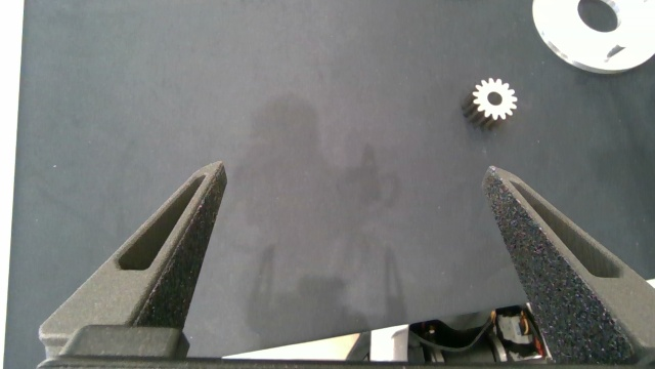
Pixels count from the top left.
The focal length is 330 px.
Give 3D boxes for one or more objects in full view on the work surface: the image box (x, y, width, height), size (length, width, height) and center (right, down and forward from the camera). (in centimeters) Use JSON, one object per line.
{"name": "small metal gear", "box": [463, 78, 54, 50], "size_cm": [5.4, 4.0, 2.6], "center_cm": [16.2, -8.2, 32.5]}

